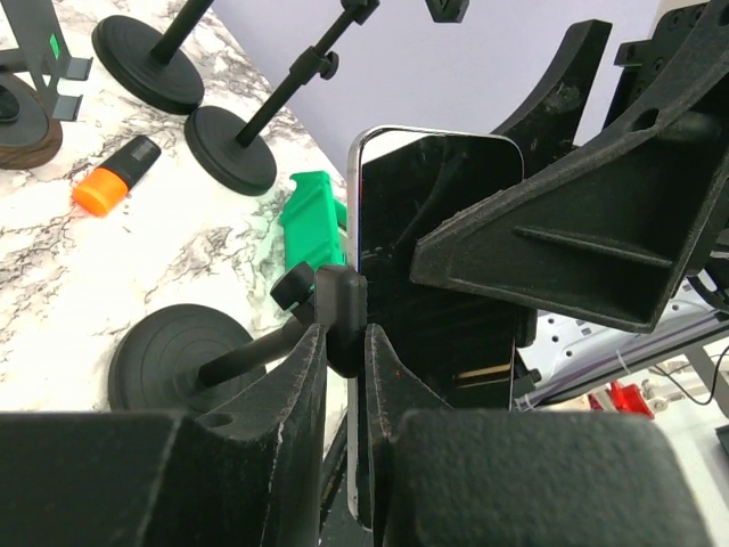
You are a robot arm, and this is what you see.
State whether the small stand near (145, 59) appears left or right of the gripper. left
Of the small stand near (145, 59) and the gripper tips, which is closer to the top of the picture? the small stand near (145, 59)
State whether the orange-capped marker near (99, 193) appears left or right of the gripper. left
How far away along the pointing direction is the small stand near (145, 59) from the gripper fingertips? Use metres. 0.37 metres
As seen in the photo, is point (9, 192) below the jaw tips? no
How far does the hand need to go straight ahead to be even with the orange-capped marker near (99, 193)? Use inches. 7 inches
